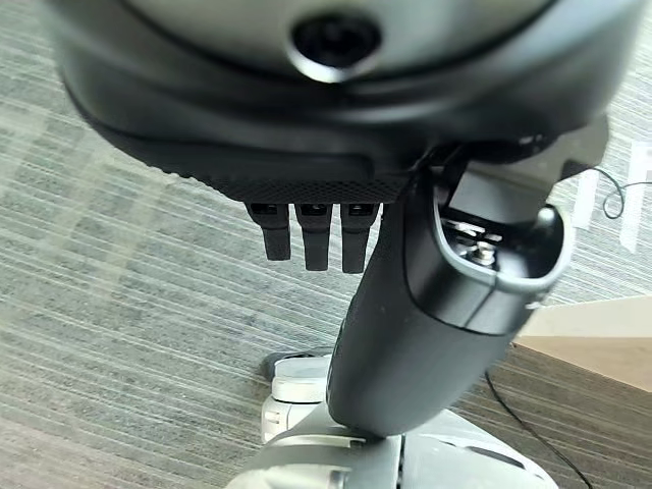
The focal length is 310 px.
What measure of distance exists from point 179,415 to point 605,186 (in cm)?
102.6

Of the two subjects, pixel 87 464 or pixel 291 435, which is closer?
pixel 291 435

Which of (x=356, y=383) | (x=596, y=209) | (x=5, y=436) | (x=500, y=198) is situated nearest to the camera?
(x=500, y=198)

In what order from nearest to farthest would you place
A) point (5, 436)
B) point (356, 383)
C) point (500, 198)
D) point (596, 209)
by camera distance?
1. point (500, 198)
2. point (356, 383)
3. point (5, 436)
4. point (596, 209)

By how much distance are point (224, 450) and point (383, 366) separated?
0.590 metres

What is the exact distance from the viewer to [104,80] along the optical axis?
49 millimetres

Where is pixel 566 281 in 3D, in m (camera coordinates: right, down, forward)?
(0.496, 0.055, 0.680)

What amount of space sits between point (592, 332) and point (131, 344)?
0.725 meters

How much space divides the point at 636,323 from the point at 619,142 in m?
0.613

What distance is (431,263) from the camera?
0.218 ft

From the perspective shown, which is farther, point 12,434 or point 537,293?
point 12,434

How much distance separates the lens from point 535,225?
68 millimetres

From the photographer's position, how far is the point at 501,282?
6.4 cm

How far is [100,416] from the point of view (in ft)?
1.716

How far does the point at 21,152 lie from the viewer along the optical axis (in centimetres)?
58.7

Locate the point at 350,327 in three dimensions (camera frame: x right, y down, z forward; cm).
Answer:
(0.3, 2.1, 9.0)

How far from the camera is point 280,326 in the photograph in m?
0.591

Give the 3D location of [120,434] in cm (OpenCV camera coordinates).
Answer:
(-37.0, 30.0, 52.3)

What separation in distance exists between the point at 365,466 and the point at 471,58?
0.356 feet

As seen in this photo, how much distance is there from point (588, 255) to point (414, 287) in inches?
32.72

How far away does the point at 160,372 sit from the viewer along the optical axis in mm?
544

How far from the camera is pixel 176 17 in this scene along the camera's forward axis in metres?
0.043
